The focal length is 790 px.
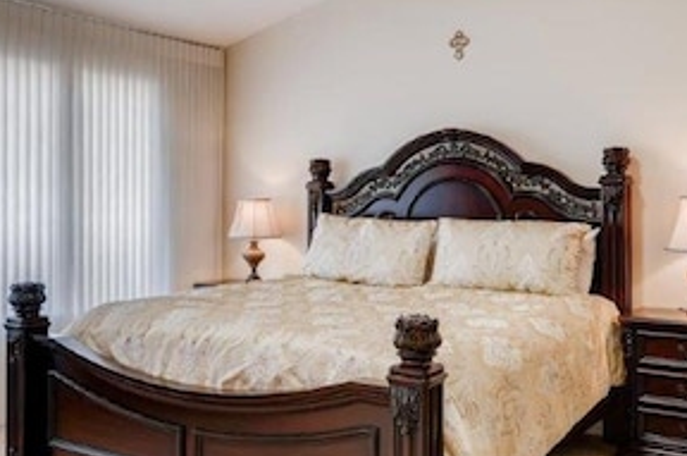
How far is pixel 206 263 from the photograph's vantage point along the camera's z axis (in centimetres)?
566

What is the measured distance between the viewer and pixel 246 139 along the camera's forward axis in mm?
5710

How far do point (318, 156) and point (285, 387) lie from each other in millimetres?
2915

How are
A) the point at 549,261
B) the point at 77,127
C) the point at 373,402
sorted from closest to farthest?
the point at 373,402
the point at 549,261
the point at 77,127

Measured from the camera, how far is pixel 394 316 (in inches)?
129

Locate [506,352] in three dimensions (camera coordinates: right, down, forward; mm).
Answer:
(570, 431, 2735)

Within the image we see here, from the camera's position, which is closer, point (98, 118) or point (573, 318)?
point (573, 318)

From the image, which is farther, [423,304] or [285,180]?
[285,180]

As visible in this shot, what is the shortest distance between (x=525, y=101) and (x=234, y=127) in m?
2.23

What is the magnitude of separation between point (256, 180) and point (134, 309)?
2504 mm

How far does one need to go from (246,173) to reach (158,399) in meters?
3.00

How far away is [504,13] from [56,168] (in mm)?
2765

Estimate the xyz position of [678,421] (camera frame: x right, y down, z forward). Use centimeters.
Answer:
(155, 89, 363)

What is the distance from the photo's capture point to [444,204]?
15.3ft

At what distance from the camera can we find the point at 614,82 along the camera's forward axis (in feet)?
13.8

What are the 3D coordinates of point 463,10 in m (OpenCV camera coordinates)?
(0.72, -1.30, 4.69)

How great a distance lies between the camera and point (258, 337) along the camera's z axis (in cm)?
279

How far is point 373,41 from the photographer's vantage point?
16.6 ft

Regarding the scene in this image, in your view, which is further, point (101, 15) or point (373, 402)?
point (101, 15)

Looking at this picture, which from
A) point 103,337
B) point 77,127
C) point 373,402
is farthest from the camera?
point 77,127

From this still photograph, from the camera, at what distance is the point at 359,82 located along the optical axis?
5137mm

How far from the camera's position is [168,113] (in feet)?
17.5

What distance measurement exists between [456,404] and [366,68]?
317 cm
